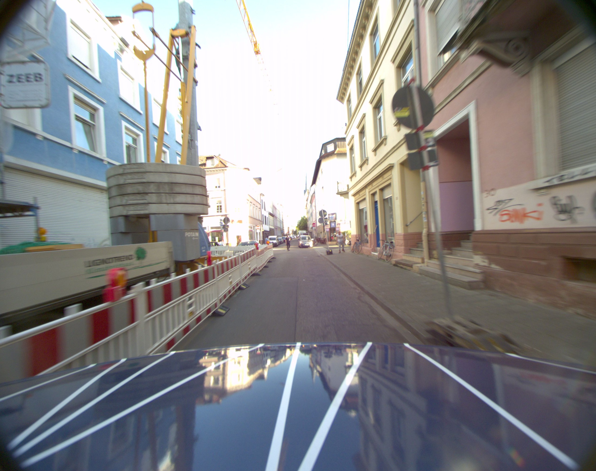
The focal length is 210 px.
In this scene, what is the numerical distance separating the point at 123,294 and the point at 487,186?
684cm

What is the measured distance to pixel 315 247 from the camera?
28.6 m

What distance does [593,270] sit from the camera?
109 inches

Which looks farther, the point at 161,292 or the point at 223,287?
the point at 223,287

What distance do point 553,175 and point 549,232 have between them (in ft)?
2.85

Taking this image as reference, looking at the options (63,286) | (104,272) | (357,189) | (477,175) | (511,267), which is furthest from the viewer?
(357,189)

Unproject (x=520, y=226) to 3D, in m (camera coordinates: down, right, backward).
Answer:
(-0.21, 3.93, -3.72)

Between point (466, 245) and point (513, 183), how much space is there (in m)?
2.57

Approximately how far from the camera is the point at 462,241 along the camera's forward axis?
5.89 meters

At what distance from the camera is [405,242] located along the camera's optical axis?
7831mm

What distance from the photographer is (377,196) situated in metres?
10.6

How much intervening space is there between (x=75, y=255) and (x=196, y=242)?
3.01 metres

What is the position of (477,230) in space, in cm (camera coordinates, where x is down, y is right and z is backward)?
(-15, 390, -458)

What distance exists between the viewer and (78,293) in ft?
8.25

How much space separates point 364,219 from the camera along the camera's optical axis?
47.7 ft

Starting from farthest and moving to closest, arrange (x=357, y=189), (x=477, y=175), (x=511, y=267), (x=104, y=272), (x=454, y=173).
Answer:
1. (x=357, y=189)
2. (x=454, y=173)
3. (x=477, y=175)
4. (x=511, y=267)
5. (x=104, y=272)

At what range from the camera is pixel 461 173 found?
5.95 metres

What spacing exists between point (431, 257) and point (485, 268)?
1823 millimetres

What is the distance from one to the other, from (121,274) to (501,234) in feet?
22.0

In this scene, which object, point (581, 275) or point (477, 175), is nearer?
point (581, 275)

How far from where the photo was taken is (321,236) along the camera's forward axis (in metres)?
39.0

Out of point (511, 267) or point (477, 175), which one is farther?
point (477, 175)

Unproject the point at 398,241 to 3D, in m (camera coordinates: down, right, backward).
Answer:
(0.15, 3.93, -8.30)
